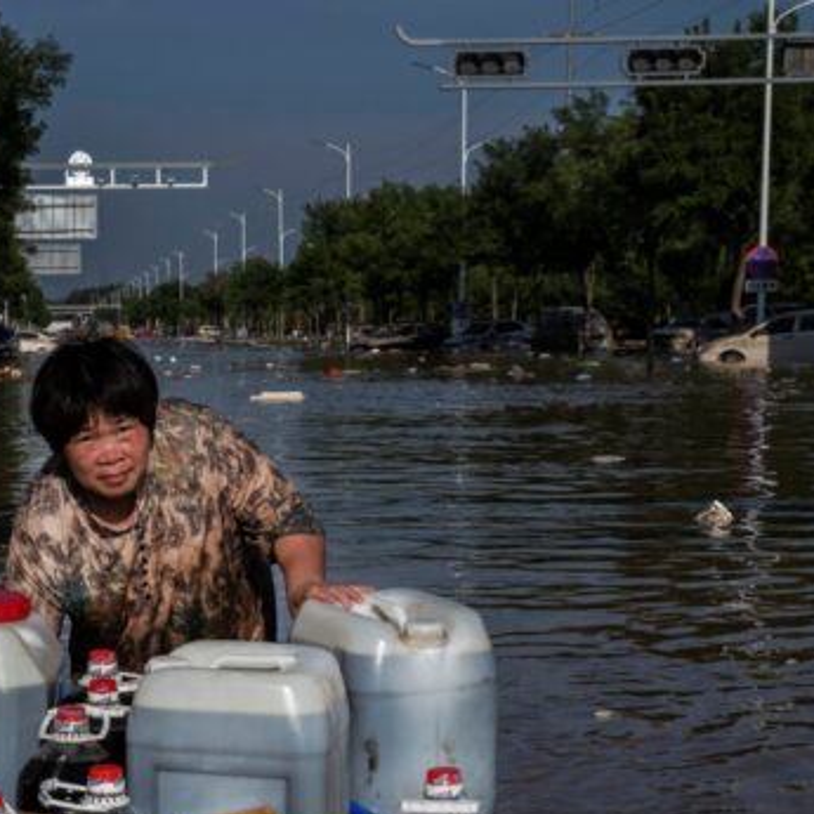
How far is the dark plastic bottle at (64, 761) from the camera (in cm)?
477.0
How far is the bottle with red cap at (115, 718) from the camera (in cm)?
489.8
